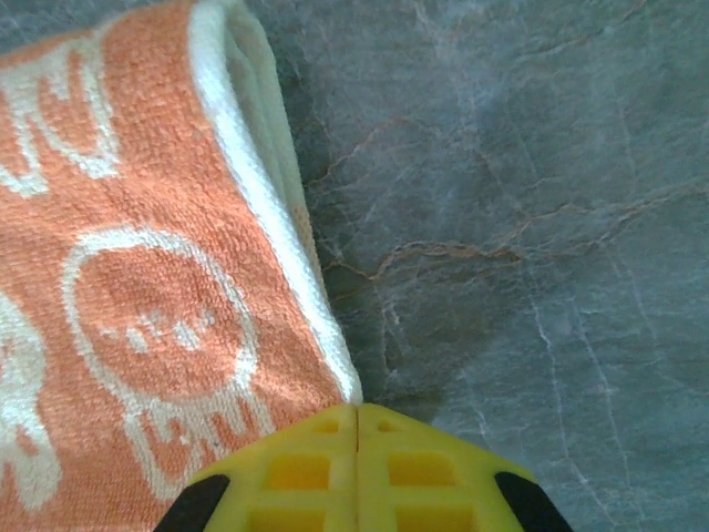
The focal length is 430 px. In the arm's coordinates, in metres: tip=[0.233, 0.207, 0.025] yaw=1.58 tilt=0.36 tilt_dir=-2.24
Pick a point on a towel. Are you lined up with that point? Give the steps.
Towel: at (171, 335)
Where the gripper would land: (373, 399)
Offset right in the image ≈ -0.042 m
Offset up in the image ≈ 0.018 m
Image right, in the arm's axes = (cos(yaw), sin(yaw)) = (cos(1.58), sin(1.58)) = (-0.009, 1.000)
Image up, in the arm's axes = (-sin(yaw), cos(yaw)) = (-1.000, -0.009)
Move = offset right · image right + offset up · image up = -0.042 · (-0.009, 1.000) + 0.018 · (-1.000, -0.009) = (-0.018, -0.042) m
Target = tip + move = (0.233, 0.207) + (-0.018, -0.042) = (0.215, 0.165) m
Length of the move = √((-0.018)² + (-0.042)²) = 0.046 m
Lined up (within 0.02 m)? 0.046 ≥ 0.02, so no
